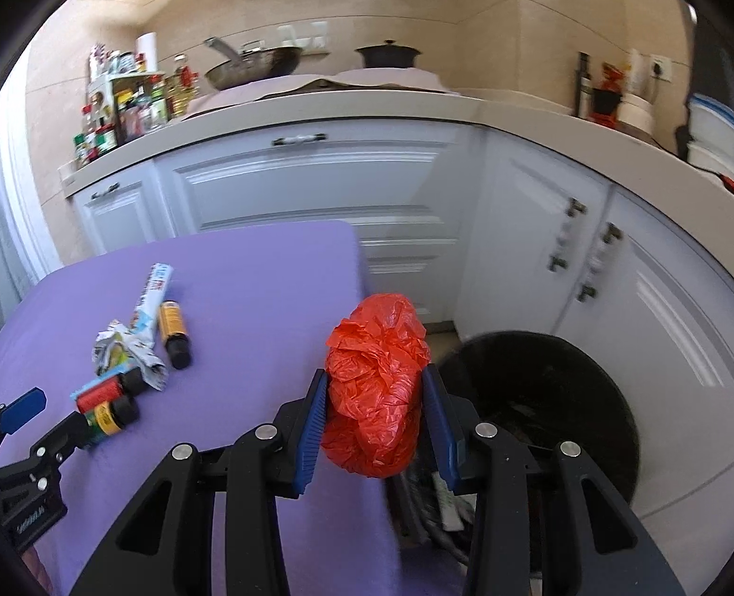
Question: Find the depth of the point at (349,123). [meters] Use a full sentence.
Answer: From the lens, the point at (349,123) is about 0.540 meters away.

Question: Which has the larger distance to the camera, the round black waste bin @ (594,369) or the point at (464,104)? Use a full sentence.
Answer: Between the round black waste bin @ (594,369) and the point at (464,104), the object deeper in the scene is the point at (464,104).

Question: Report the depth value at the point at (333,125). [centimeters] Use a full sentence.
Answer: Measured from the camera, the point at (333,125) is 54.0 centimeters away.

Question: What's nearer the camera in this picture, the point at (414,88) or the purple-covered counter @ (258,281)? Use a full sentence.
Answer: Of the point at (414,88) and the purple-covered counter @ (258,281), nearest the camera position is the purple-covered counter @ (258,281).

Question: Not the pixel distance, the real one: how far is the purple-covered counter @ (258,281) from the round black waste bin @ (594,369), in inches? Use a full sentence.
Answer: As the crow flies, the purple-covered counter @ (258,281) to the round black waste bin @ (594,369) is 15.4 inches.

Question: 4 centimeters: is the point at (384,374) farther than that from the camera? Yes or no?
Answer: Yes

